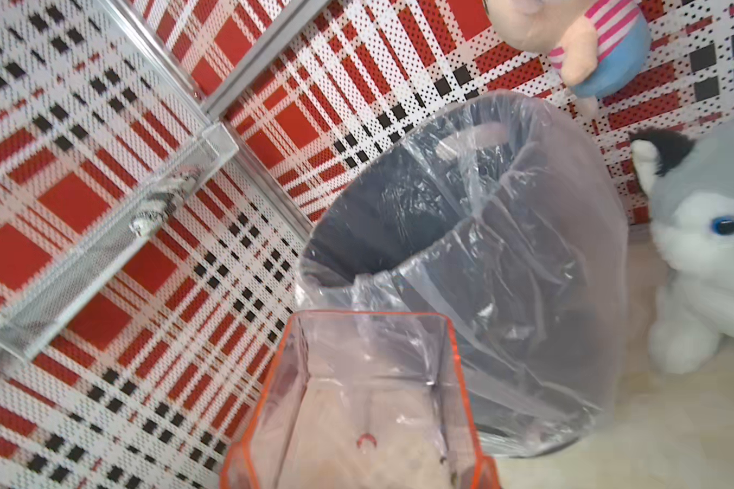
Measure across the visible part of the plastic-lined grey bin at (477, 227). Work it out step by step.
Actual size ~ 28.5 cm
Edge pixels: (372, 163), (621, 357)
Apparent size = sqrt((621 - 372)**2 + (357 - 163)**2) = 316 px
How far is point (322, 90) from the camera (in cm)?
59.6
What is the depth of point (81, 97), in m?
0.616
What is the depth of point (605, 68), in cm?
32.1
